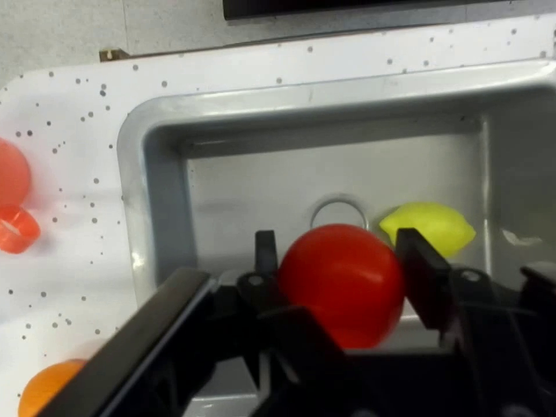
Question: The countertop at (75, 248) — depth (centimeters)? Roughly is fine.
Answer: The countertop at (75, 248) sits about 24 cm away.

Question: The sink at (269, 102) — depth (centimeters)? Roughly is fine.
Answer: The sink at (269, 102) sits about 23 cm away.

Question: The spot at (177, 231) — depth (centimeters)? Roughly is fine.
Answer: The spot at (177, 231) sits about 27 cm away.

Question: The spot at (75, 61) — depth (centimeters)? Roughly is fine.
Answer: The spot at (75, 61) sits about 78 cm away.

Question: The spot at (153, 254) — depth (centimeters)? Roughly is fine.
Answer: The spot at (153, 254) sits about 24 cm away.

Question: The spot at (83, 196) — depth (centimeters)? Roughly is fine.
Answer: The spot at (83, 196) sits about 24 cm away.

